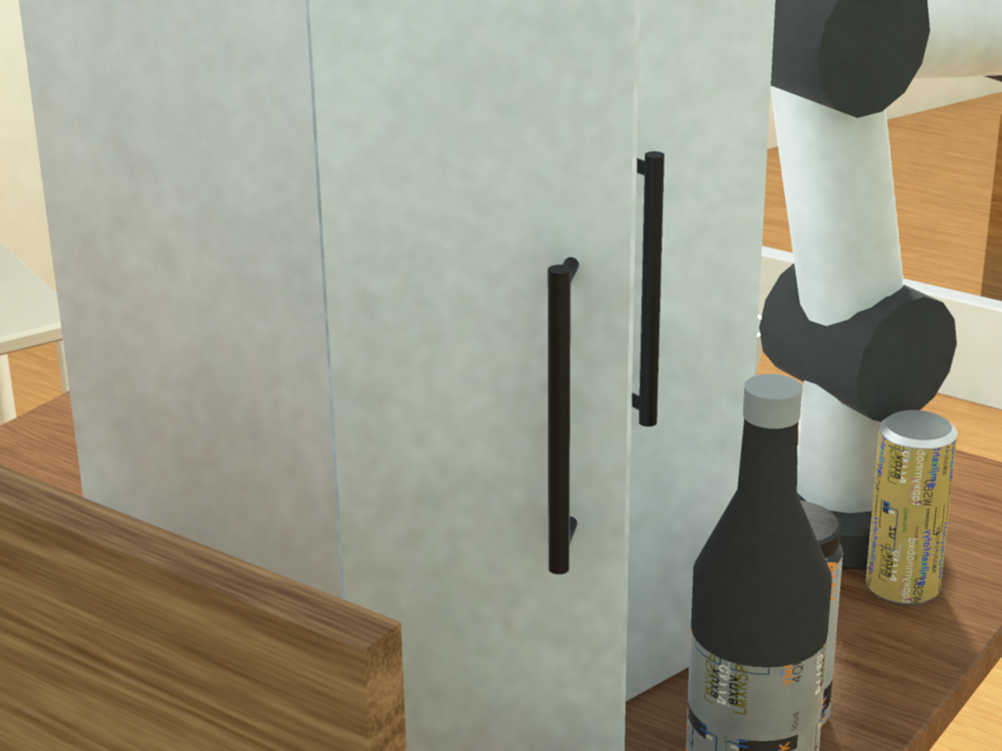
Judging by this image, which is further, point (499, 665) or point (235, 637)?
point (499, 665)

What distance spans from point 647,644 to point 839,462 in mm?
236

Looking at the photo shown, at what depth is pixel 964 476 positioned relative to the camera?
148.5cm

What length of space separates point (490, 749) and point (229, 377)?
259mm

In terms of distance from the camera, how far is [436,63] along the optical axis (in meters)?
0.870

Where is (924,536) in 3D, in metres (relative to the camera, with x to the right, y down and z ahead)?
(0.296, 0.112, 1.289)

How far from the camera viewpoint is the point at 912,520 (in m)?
1.283

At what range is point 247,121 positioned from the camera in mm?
956

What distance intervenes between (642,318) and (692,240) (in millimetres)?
78

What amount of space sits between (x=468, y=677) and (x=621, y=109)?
1.126ft

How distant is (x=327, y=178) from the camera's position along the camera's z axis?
910mm

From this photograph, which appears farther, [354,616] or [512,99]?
[512,99]

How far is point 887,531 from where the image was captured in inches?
51.03

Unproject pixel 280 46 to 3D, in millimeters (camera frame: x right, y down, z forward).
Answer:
(-109, -163, 911)

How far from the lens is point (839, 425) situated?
4.391ft

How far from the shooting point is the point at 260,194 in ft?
3.178

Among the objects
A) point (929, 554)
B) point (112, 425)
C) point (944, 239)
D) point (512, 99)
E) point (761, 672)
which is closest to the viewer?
point (512, 99)

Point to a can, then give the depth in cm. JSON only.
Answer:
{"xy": [911, 506], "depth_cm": 127.9}
